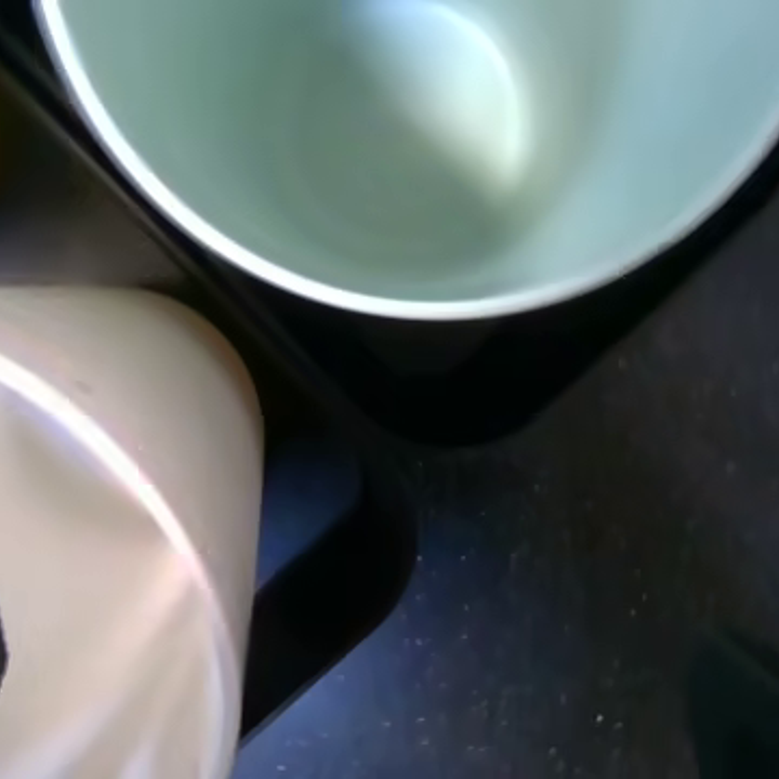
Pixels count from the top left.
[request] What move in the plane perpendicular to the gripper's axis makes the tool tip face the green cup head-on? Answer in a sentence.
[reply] In its own frame, the gripper should go toward the green cup by 1.7 centimeters to the right and 4.9 centimeters up.
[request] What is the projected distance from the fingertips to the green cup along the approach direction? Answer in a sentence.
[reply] The green cup lies ahead of the gripper tips, along the gripper axis, by 7.4 centimeters.
